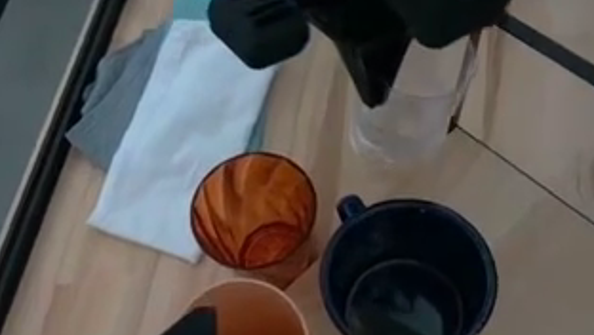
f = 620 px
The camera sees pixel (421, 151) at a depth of 49.3 cm.
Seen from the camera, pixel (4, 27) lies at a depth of 193.3 cm.
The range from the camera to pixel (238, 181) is 44.6 cm.
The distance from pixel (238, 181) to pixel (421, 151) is 14.7 cm.
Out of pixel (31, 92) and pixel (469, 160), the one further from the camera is pixel (31, 92).
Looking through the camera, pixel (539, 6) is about 60.7 cm away.
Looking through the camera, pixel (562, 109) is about 55.5 cm away.
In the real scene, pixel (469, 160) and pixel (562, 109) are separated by 11.9 cm, point to point.
